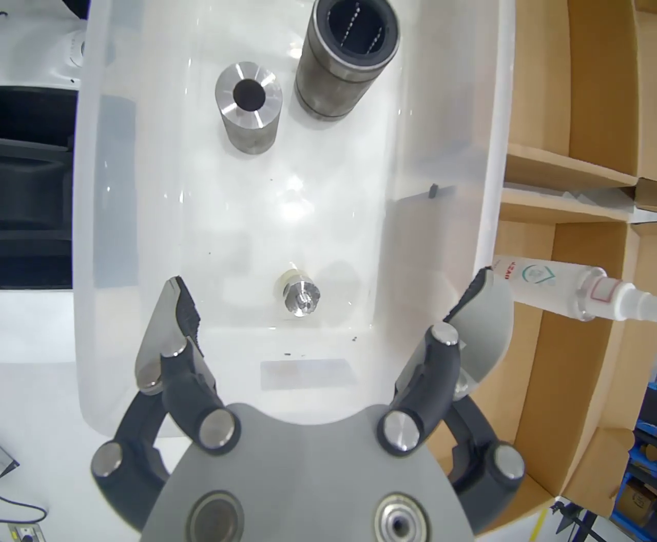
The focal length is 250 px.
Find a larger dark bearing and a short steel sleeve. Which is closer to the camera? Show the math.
Larger dark bearing: at (346, 55), depth ≈ 12.6 cm
Short steel sleeve: at (251, 104), depth ≈ 14.6 cm
Compare the depths: 12.6 < 14.6
Closer: larger dark bearing
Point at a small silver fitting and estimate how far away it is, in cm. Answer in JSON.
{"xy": [300, 299], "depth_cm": 17.3}
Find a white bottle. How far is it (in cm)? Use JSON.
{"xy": [560, 291], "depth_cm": 16.6}
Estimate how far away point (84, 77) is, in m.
0.083
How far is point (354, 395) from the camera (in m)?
0.237
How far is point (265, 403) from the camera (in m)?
0.219
